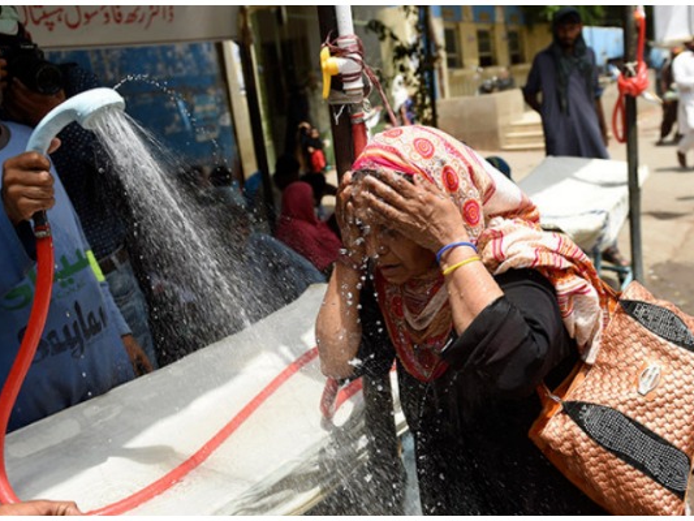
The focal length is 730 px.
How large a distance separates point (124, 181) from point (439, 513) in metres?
1.28

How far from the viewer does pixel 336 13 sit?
1.76 m

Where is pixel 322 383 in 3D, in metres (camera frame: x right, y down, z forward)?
(-0.07, 0.36, 2.13)

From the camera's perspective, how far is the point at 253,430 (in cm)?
195

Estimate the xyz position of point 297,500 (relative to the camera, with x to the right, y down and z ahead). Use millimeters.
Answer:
(-110, 532, 1610)

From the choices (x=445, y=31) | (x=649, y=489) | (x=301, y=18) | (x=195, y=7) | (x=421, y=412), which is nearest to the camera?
(x=649, y=489)

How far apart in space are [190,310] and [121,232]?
16.9 inches

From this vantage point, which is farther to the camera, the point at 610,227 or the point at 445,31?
the point at 445,31

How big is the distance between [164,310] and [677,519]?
76.5 inches

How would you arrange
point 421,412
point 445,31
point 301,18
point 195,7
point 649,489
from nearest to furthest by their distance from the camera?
point 649,489 < point 421,412 < point 195,7 < point 301,18 < point 445,31

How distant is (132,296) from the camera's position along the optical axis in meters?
2.69

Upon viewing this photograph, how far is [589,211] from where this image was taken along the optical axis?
3960 mm

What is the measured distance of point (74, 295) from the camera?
6.65 ft

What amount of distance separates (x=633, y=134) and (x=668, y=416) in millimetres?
3246

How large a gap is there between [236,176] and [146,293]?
267cm

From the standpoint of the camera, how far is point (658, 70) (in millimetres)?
17992

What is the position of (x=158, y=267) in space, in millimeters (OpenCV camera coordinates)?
(-719, 27, 2745)

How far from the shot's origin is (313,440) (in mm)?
1796

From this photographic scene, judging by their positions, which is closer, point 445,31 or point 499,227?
point 499,227

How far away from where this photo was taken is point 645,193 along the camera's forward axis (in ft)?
28.8

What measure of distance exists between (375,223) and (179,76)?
378 cm

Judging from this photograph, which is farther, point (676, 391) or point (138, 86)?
point (138, 86)

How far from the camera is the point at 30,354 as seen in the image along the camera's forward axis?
164 cm
